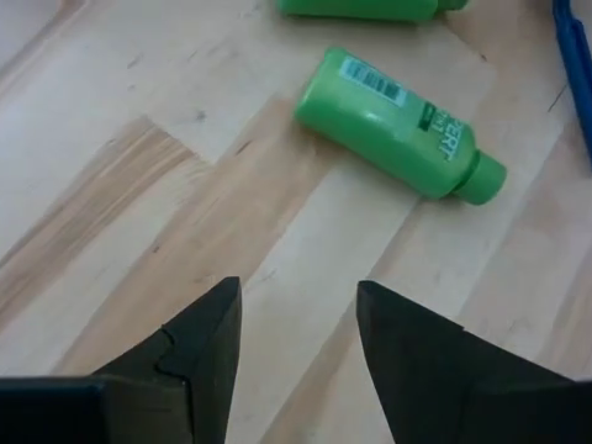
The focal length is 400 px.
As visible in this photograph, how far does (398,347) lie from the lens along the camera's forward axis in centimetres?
8.2

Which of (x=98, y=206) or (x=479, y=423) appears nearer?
(x=479, y=423)

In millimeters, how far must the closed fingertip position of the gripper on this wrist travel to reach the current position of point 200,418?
50

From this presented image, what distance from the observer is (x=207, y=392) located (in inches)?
2.70

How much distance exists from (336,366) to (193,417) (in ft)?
0.411

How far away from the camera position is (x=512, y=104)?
0.732ft

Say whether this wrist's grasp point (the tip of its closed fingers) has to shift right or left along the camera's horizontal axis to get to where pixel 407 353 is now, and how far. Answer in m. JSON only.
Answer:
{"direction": "right", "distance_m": 0.020}

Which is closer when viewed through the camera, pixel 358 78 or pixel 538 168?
pixel 358 78

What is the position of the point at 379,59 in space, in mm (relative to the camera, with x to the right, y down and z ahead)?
(42, -83, 209)

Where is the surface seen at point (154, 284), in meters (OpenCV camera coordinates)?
(-0.060, 0.027, 0.165)

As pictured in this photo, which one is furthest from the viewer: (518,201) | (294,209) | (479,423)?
(518,201)

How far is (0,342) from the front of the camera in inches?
5.82

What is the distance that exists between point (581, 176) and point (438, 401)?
209 millimetres

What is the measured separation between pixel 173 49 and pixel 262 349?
0.144 m

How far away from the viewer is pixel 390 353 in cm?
8.6

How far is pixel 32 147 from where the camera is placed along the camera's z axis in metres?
0.163

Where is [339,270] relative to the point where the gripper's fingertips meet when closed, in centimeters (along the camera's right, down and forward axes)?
(1.9, 0.2, 7.5)

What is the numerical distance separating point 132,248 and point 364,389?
0.389ft

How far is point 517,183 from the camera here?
21.5cm

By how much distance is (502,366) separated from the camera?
64mm

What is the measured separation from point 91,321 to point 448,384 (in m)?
0.143

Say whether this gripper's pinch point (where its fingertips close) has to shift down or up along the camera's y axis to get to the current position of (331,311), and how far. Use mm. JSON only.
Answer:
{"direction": "down", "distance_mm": 20}

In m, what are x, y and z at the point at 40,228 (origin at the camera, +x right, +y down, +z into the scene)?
(-0.107, 0.003, 0.158)

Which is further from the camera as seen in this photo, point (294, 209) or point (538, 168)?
point (538, 168)

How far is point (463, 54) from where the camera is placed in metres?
0.222

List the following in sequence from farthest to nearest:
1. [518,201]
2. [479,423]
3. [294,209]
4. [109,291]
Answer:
[518,201] → [294,209] → [109,291] → [479,423]

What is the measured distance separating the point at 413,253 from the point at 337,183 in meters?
0.049
